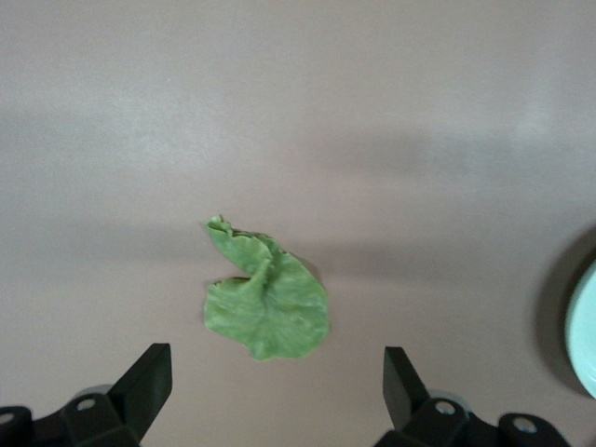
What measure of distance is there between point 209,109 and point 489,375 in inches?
14.35

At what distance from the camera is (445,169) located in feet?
1.019

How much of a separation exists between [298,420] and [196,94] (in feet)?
1.073

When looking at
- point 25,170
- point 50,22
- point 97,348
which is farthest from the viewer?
point 97,348

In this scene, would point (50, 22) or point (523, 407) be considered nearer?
point (50, 22)

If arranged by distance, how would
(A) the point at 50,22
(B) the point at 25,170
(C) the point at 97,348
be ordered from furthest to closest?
1. (C) the point at 97,348
2. (B) the point at 25,170
3. (A) the point at 50,22

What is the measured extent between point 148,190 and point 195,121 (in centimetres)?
7.3

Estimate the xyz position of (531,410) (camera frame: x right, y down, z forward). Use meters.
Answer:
(0.234, 0.186, 0.364)

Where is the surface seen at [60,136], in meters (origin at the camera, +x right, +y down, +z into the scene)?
(-0.205, -0.078, 0.306)

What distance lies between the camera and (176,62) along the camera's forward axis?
293 millimetres

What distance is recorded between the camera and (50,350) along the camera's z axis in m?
0.351

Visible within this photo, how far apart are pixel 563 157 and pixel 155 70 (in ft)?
1.159

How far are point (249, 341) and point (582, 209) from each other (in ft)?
1.066

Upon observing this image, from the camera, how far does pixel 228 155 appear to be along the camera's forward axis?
30.9cm

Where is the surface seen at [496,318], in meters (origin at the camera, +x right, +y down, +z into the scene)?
(0.187, 0.086, 0.342)

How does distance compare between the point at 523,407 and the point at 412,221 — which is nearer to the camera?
the point at 412,221

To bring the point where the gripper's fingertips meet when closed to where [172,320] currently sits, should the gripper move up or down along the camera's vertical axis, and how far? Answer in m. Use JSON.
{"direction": "down", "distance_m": 0.027}

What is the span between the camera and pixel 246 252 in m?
0.321

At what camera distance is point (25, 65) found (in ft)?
0.963

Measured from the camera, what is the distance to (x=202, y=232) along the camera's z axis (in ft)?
1.064

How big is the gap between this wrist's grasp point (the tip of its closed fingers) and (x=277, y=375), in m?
0.211

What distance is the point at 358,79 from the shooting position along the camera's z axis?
0.295 metres

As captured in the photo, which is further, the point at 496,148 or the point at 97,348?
the point at 97,348

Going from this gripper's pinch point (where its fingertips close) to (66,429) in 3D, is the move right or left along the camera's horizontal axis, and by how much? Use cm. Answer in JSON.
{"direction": "left", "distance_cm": 5.3}

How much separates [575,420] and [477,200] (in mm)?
259

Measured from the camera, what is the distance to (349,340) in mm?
348

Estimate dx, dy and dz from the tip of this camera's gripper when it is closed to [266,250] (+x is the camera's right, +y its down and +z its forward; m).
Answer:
(-0.019, -0.043, 0.151)
